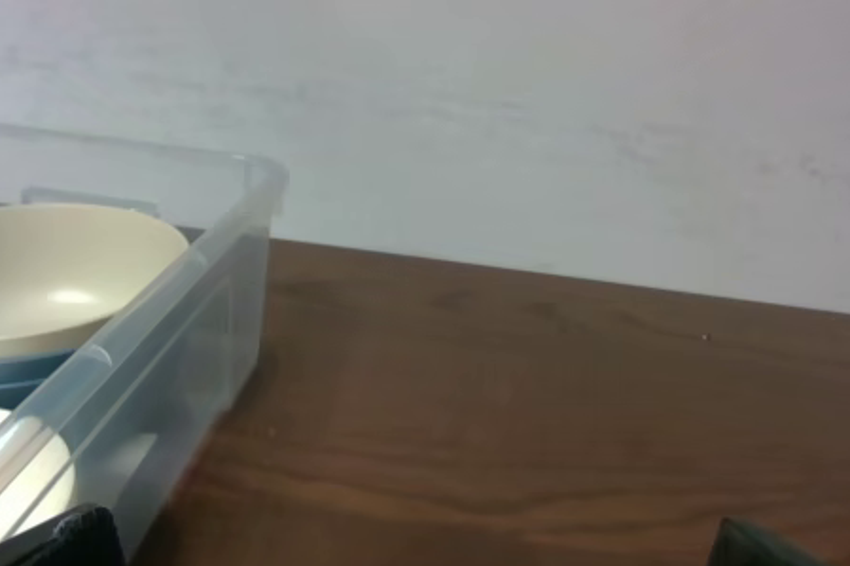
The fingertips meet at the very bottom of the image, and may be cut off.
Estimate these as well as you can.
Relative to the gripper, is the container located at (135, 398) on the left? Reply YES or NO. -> YES
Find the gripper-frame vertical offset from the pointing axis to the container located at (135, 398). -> 4.4cm down
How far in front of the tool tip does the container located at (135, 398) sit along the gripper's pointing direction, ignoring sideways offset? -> 12.6cm
